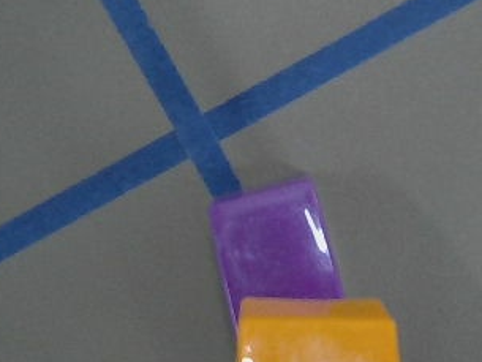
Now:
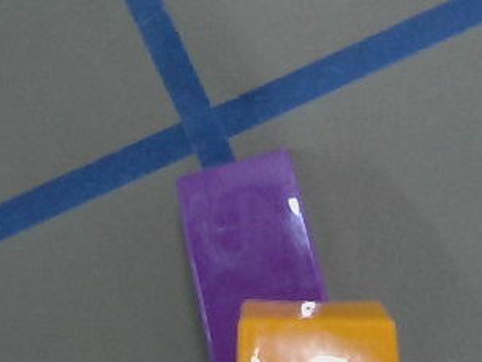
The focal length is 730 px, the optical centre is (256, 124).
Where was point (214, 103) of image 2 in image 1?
[203, 110]
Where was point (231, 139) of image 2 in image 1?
[223, 143]
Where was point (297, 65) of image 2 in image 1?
[279, 68]
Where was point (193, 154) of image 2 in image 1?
[188, 159]
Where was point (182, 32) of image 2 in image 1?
[168, 45]
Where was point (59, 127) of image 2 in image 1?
[61, 143]
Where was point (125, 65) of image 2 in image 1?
[118, 80]
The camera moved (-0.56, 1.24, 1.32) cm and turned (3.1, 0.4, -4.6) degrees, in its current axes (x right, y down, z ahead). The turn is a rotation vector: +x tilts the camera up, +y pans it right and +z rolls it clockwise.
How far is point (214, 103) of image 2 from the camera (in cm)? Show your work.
Match in image 1: (203, 110)
Lens distortion: small
With the camera's turn undone = (203, 110) rotated by (-3.1, -0.4, 4.6) degrees = (198, 145)
Shift in y = 145 - 103 = 42 px
Pixels from centre = 145 - 124 = 21 px
Depth = (focal length * move down - pixels from centre * move ahead) / shift = (730 * 1.24 - 21 * 1.32) / 42 = (905.2 - 27.72) / 42 = 877.48 / 42 = 20.9 cm
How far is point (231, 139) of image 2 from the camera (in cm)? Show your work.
Match in image 1: (223, 143)
Lens distortion: small
With the camera's turn undone = (223, 143) rotated by (-3.1, -0.4, 4.6) degrees = (215, 180)
Shift in y = 180 - 139 = 41 px
Pixels from centre = 180 - 124 = 56 px
Depth = (focal length * move down - pixels from centre * move ahead) / shift = (730 * 1.24 - 56 * 1.32) / 41 = (905.2 - 73.92) / 41 = 831.28 / 41 = 20.3 cm
